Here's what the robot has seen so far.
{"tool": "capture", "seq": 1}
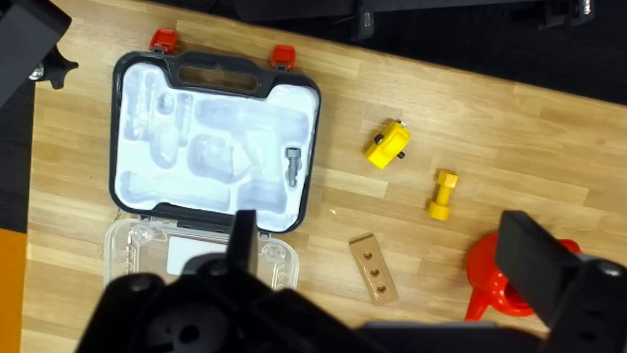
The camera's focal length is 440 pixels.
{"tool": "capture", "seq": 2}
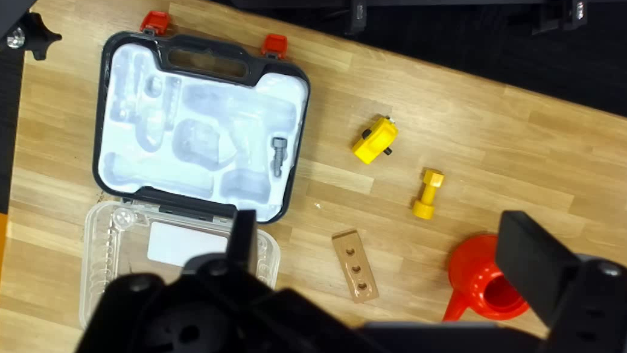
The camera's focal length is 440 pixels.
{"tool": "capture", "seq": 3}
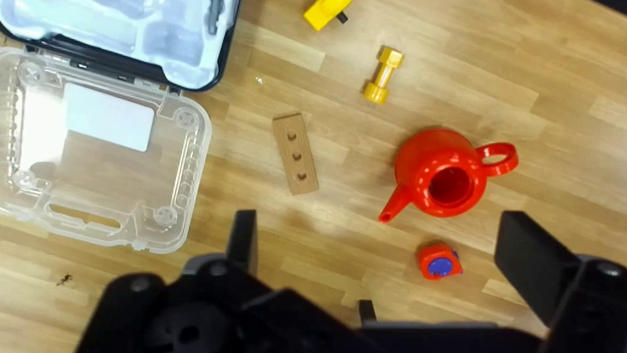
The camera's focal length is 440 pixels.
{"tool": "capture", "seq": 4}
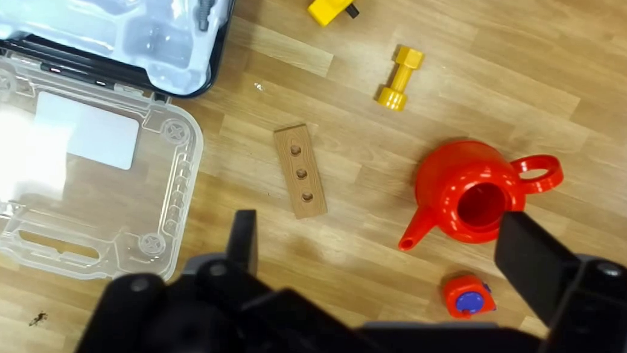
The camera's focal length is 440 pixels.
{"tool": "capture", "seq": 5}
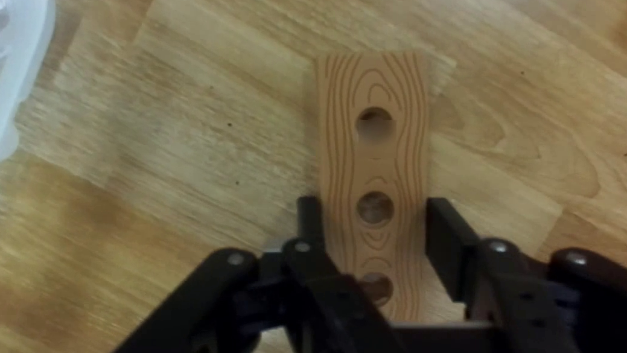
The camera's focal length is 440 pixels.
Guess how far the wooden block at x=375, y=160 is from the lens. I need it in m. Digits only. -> 0.159
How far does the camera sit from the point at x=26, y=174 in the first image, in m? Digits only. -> 1.507
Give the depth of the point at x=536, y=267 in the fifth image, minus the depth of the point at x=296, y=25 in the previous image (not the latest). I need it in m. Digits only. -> -0.361
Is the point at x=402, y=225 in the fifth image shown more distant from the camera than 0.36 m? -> no
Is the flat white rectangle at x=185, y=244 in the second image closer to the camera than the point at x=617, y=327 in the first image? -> no
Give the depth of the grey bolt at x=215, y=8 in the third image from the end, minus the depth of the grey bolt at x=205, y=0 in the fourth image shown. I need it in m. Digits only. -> 0.066
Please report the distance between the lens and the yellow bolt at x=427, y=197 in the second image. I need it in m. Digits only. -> 0.636
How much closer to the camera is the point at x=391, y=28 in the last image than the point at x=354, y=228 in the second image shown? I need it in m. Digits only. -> 0.515
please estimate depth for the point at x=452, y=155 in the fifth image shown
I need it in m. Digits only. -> 0.168
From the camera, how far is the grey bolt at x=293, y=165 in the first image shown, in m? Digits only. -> 0.609
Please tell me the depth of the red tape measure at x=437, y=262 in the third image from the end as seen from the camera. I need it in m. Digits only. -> 0.641
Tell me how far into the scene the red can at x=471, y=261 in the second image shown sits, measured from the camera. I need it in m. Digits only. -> 0.629
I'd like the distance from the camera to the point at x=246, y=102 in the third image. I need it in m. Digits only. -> 0.591
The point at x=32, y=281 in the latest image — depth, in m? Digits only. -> 0.162
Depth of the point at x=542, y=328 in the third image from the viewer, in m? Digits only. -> 0.746
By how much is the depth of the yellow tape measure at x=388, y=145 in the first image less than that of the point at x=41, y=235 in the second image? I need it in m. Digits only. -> 0.100
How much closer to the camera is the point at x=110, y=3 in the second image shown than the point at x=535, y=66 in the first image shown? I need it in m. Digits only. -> 0.721
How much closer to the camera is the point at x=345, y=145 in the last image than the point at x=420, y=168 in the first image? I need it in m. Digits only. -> 0.495
